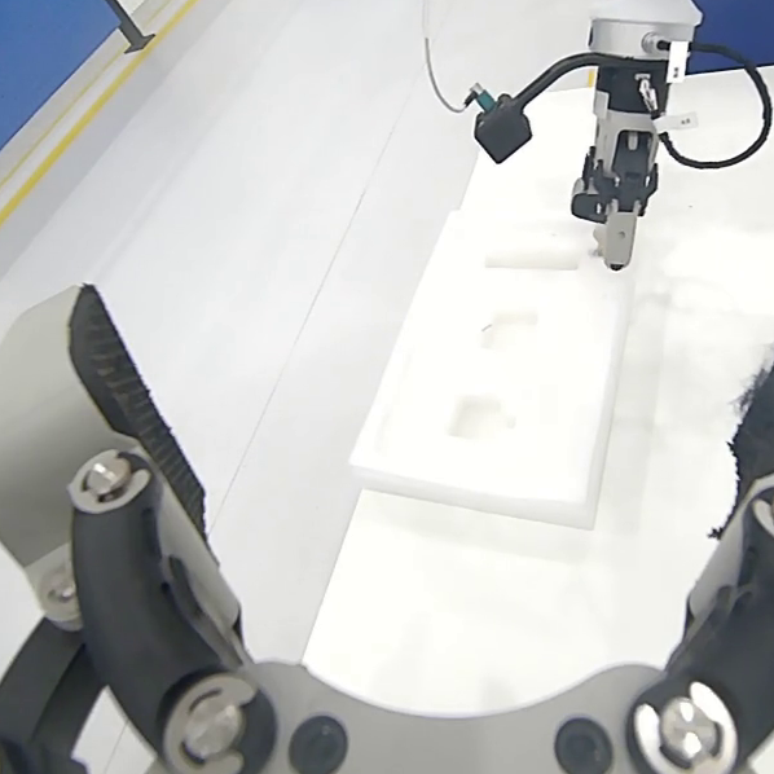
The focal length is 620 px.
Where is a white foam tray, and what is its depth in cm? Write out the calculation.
Position in the image: (498, 385)
Endpoints: (396, 342), (616, 381)
Size in pixels = √((616 - 396)² + (381 - 342)²) = 223 px
Physical size ≈ 20.4 cm
Distance from the camera = focal length × physical size / size in pixels = 620 × 20.4 / 223 = 56.7 cm
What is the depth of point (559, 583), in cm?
44.5
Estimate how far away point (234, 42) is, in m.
2.859
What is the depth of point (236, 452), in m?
1.410
